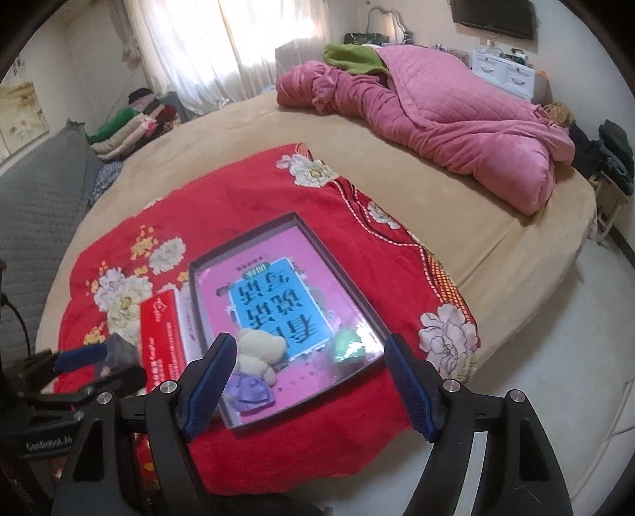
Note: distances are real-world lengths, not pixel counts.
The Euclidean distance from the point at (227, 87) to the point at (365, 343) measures 280 centimetres.
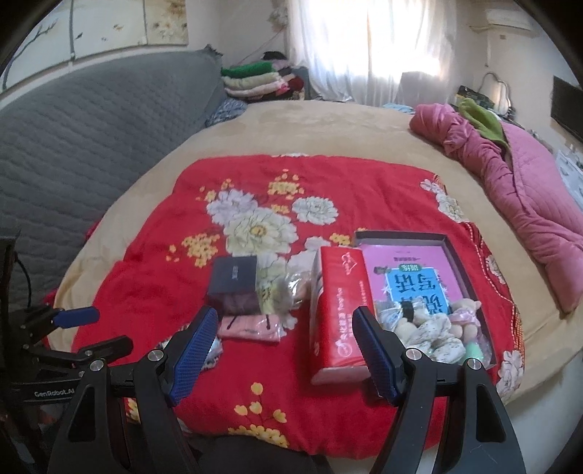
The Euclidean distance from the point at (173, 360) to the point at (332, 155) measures 79 centimetres.
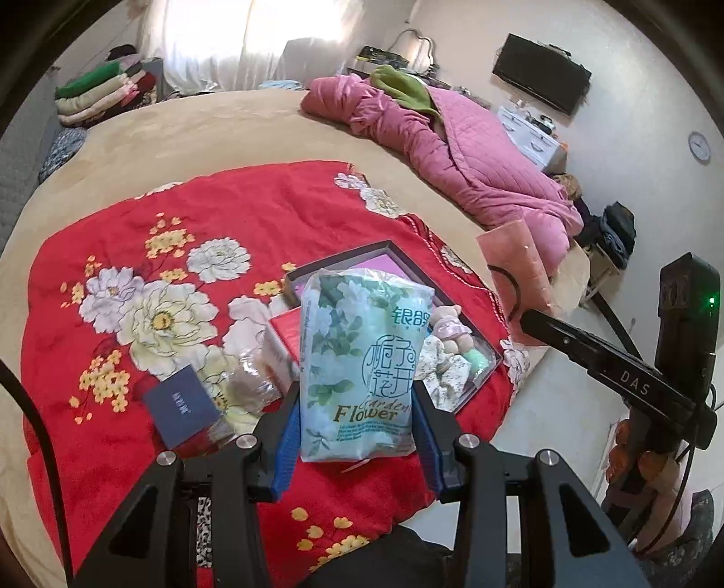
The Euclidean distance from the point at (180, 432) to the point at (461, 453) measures 27 centimetres.
